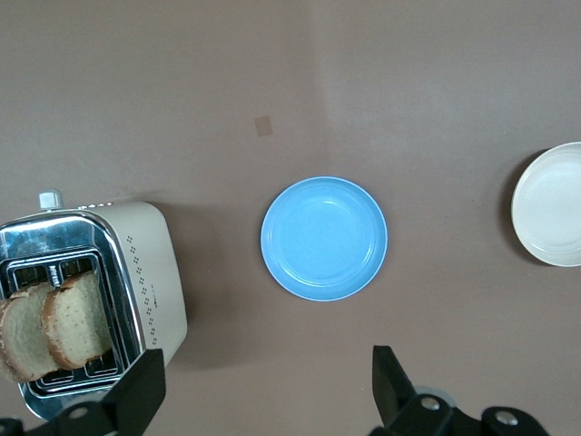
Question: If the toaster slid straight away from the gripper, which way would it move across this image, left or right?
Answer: Left.

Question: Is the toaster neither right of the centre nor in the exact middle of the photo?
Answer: Yes.

